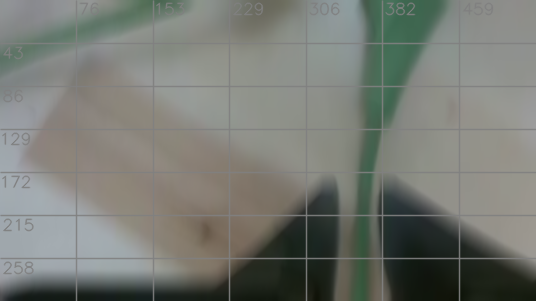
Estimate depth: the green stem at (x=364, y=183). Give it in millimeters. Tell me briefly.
119 mm, roughly.

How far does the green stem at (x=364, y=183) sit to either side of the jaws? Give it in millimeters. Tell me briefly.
3 mm right, roughly.

